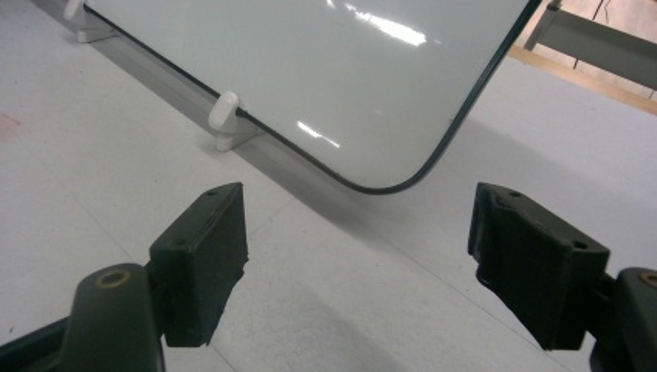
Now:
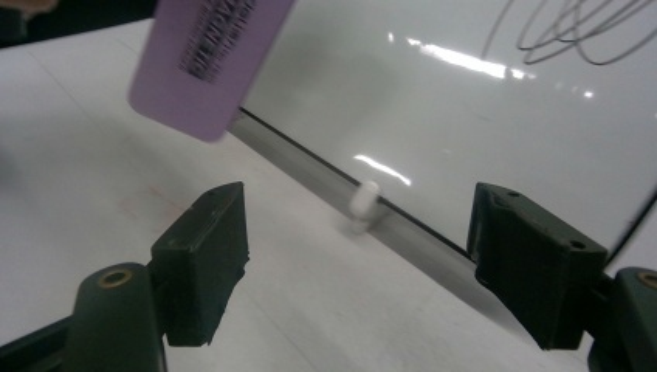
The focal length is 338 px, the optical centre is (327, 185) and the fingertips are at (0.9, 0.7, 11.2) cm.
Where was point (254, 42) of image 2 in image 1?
out of view
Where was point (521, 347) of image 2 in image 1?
[361, 250]
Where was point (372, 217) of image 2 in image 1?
[234, 132]
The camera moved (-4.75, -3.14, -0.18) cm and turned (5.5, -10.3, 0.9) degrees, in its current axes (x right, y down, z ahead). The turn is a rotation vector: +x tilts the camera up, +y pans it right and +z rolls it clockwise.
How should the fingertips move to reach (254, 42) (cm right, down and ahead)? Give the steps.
Match in image 1: out of view, so can't triangulate
Depth by eye ≈ 14.9 cm
Right of the camera = (x − centre x) × depth / focal length = (254 − 327) × 14.9 / 338 = -3.2 cm
Down from the camera = (y − centre y) × depth / focal length = (42 − 185) × 14.9 / 338 = -6.3 cm
From the fingertips = (right, down, depth) − fingertips = (-3.2, -6.3, 14.9) − (0.9, 0.7, 11.2) = (-4.1, -7.0, 3.7) cm
If I closed now, would that point be between the fingertips? no
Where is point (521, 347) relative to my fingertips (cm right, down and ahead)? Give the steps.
Match in image 1: (361, 250)
Lens distortion: small
Corrected for the turn = (361, 250) rotated by (-5.5, 10.3, -0.9) degrees = (427, 286)
Shift in x = 427 − 521 = -94 px
Pixels from centre = 427 − 327 = 100 px
Depth = (focal length × move right − pixels from centre × move ahead) / shift = (338 × (-4.75) − 100 × (-0.18)) / (-94) = (-1605.5 − (-18)) / (-94) = -1587.5 / (-94) = 16.9 cm
Right of the camera = (x − centre x) × depth / focal length = (521 − 327) × 16.9 / 338 = 9.7 cm
Down from the camera = (y − centre y) × depth / focal length = (347 − 185) × 16.9 / 338 = 8.1 cm
From the fingertips = (right, down, depth) − fingertips = (9.7, 8.1, 16.9) − (0.9, 0.7, 11.2) = (8.8, 7.4, 5.7) cm
If I closed now, would that point be between the fingertips? no
